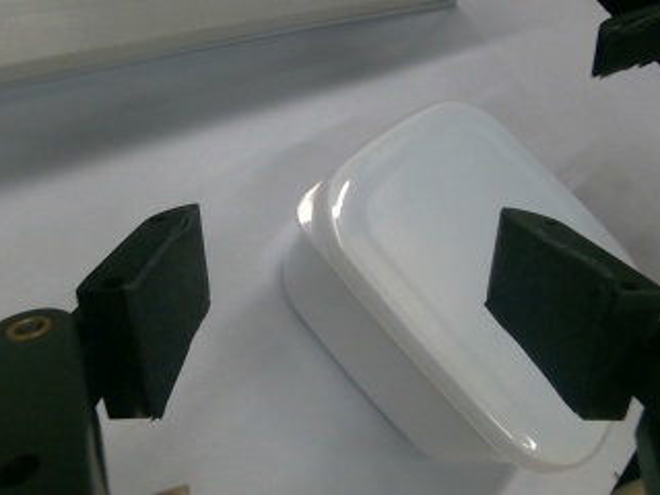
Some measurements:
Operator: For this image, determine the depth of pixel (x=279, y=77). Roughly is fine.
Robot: Roughly 25 cm
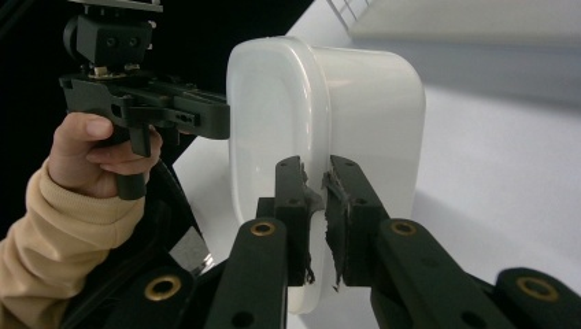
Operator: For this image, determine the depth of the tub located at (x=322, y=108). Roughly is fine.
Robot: Roughly 11 cm
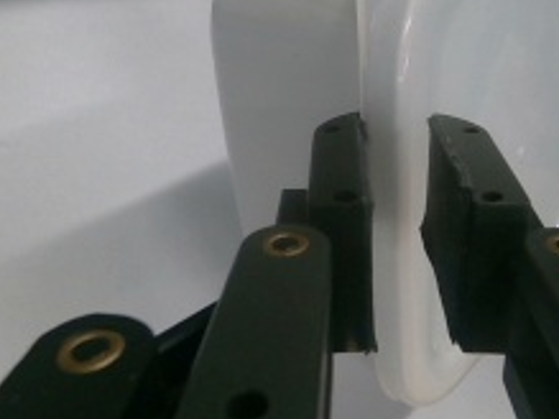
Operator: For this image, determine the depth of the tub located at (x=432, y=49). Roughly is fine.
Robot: Roughly 11 cm
